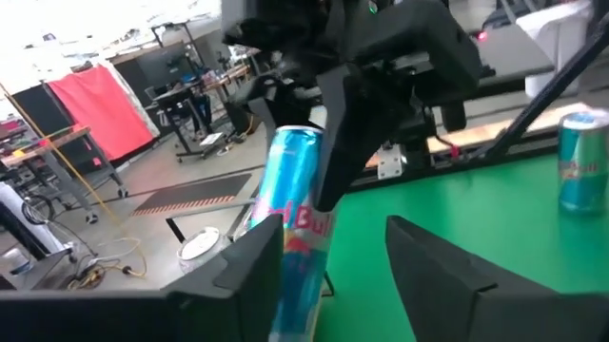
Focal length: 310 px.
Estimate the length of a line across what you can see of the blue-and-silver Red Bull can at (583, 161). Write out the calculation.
True span ≈ 13.6 cm
Endpoints: (583, 111), (583, 212)
Span in pixels = 212 − 111 = 101 px
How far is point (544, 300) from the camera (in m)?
0.042
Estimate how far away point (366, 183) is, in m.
0.657
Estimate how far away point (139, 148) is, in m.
4.987
